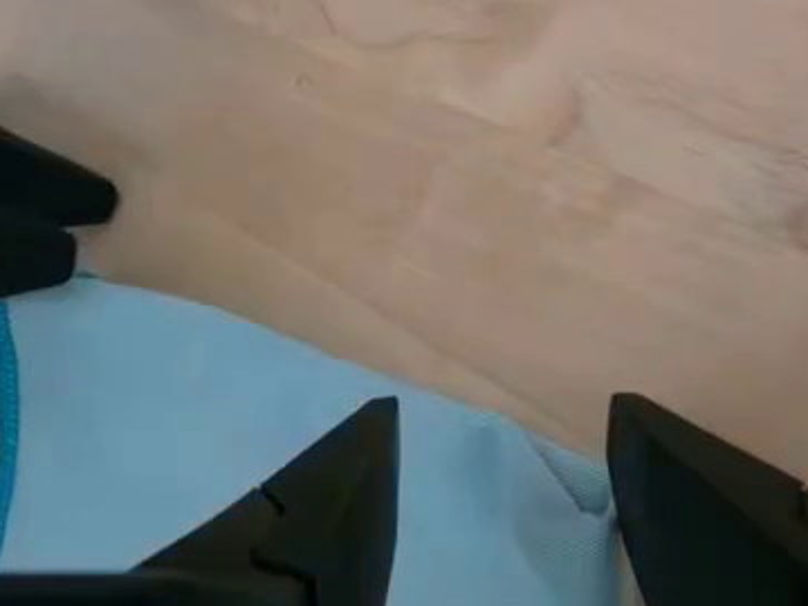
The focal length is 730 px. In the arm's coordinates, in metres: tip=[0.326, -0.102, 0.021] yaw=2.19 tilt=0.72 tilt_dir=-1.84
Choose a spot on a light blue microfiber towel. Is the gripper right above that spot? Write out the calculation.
Light blue microfiber towel: pixel (167, 400)
Spot straight below the gripper: (574, 424)
Error right in the picture ≈ -0.106 m
Error up in the picture ≈ 0.006 m
Picture right, in the arm's axes = (cos(yaw), sin(yaw)) = (cos(2.19), sin(2.19)) = (-0.580, 0.814)
Picture up, in the arm's axes = (-sin(yaw), cos(yaw)) = (-0.814, -0.580)
Move = error right × picture right + error up × picture up = -0.106 × (-0.580, 0.814) + 0.006 × (-0.814, -0.580) = (0.057, -0.090) m
New position = tip + move = (0.326, -0.102) + (0.057, -0.090) = (0.383, -0.192) m
Length of the move = √(0.057² + (-0.090)²) = 0.107 m
Lined up (within 0.02 m)? 0.107 ≥ 0.02, so no
